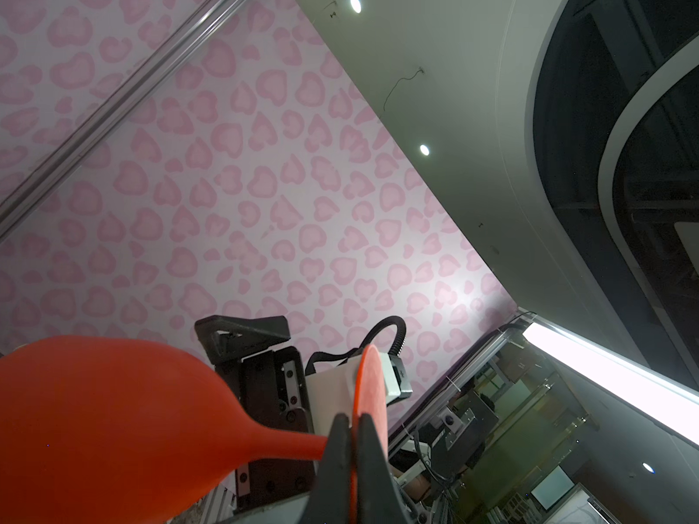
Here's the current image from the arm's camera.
1. Work out whether the point at (x=150, y=482) or the point at (x=613, y=162) is the more distant one.
a. the point at (x=613, y=162) b. the point at (x=150, y=482)
a. the point at (x=613, y=162)
2. The point at (x=494, y=67) from the point at (x=199, y=57), distance?
a. 376.5 cm b. 177.7 cm
b. 177.7 cm
3. What's the depth to the point at (x=494, y=67)?
a. 106.5 cm b. 175.9 cm
b. 175.9 cm
4. Straight-line distance, the point at (x=690, y=44) to the point at (x=77, y=297)?
a. 400.8 cm b. 785.6 cm c. 1540.0 cm d. 204.4 cm
d. 204.4 cm
